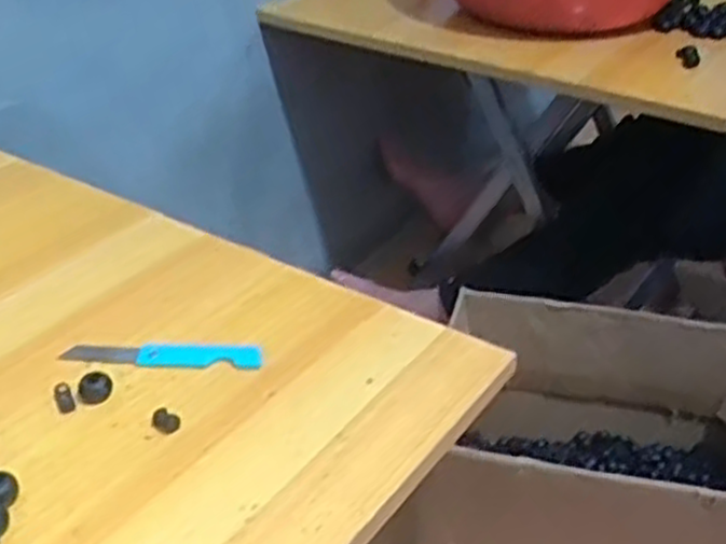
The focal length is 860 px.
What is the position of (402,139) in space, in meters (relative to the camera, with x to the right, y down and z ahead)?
(0.061, -0.201, 1.300)

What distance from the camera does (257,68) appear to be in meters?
1.111

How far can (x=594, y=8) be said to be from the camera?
37.44 inches

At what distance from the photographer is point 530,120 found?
1.097m

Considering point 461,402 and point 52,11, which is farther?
point 52,11

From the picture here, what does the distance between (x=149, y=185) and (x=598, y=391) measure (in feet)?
2.004

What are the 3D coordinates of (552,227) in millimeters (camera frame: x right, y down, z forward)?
(263, -61, 1181)

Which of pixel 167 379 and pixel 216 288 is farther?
pixel 216 288

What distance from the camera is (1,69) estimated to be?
854 mm

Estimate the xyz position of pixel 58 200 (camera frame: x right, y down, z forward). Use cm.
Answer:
(-23.5, -5.5, 67.9)

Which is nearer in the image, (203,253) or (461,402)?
(461,402)

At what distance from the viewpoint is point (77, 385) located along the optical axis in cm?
48.3

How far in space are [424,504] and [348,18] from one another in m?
0.557

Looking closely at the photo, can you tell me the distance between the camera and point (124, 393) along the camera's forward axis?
49.0 cm

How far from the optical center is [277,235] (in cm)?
129.0

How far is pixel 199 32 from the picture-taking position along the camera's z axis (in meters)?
1.021

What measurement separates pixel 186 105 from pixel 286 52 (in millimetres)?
146

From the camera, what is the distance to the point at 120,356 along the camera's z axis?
51.4 cm

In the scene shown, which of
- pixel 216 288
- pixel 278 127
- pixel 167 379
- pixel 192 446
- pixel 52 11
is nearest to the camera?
pixel 192 446

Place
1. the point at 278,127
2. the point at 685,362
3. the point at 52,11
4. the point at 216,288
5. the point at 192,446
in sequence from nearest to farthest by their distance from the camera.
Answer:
the point at 192,446 → the point at 216,288 → the point at 52,11 → the point at 685,362 → the point at 278,127

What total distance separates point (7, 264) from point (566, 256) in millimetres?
814

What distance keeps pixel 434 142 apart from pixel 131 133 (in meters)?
0.447

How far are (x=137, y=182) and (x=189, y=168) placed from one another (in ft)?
0.282
